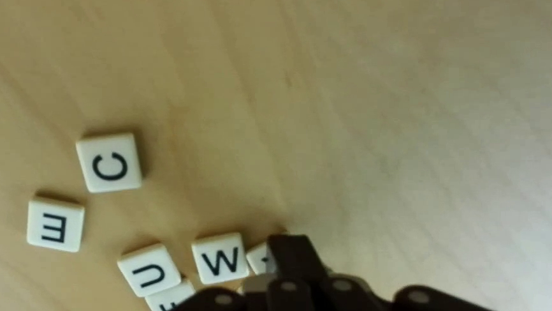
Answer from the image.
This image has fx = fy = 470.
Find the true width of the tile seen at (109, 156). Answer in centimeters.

1.9

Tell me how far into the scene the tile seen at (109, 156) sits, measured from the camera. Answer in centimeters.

15.1

